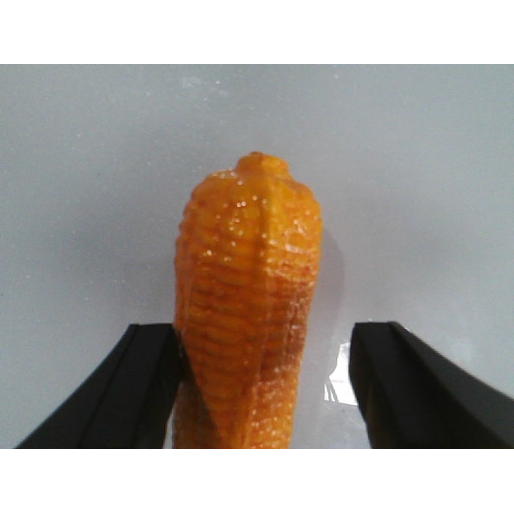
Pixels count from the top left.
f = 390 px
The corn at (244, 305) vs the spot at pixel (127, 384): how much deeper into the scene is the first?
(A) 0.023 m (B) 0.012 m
A
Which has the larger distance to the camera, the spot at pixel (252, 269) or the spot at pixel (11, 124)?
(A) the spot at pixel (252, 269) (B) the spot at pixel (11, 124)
B
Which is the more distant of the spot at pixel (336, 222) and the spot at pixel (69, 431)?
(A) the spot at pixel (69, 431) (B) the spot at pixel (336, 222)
B
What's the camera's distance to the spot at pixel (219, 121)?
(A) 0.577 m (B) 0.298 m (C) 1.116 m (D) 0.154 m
D
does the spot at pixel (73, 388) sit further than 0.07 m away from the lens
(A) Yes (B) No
A
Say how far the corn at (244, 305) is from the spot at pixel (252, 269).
0.010 m.
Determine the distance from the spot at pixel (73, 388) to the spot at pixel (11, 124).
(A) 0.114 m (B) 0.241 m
A
